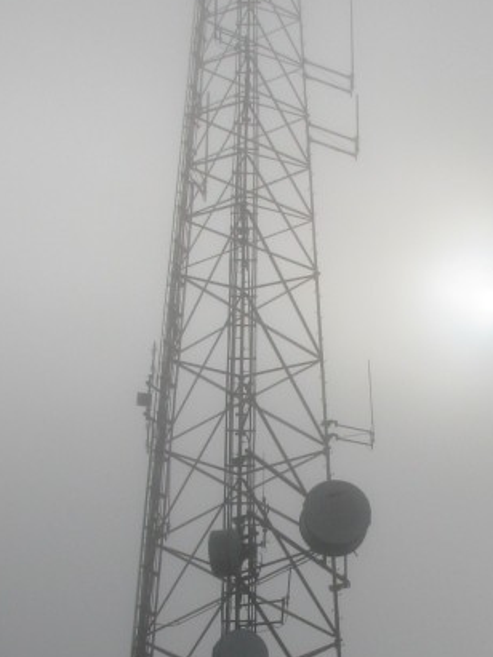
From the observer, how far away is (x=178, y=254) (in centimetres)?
2936

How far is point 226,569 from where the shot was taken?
25.2 metres

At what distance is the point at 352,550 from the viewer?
2549 cm

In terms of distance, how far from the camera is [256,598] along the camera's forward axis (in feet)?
84.2

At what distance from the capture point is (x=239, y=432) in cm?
2731

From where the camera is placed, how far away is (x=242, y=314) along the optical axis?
28.5 metres

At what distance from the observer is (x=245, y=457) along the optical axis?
2703cm

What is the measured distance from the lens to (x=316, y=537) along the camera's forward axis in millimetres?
25356

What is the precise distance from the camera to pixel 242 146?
99.4 feet
